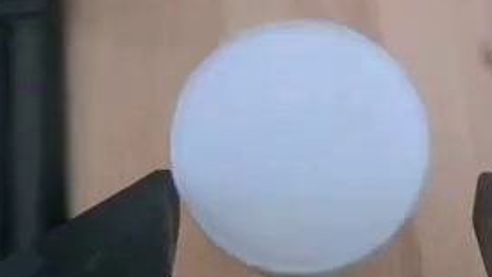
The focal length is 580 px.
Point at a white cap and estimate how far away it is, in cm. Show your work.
Position in the image: (301, 136)
Edges: (172, 147), (428, 147)
Size in pixels = 428 - 172 = 256 px
True size ≈ 4.5 cm
Depth = focal length * true size / size in pixels = 580 * 4.5 / 256 = 10.2 cm
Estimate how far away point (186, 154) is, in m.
0.104
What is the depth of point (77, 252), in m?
0.073
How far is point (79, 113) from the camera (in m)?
0.179
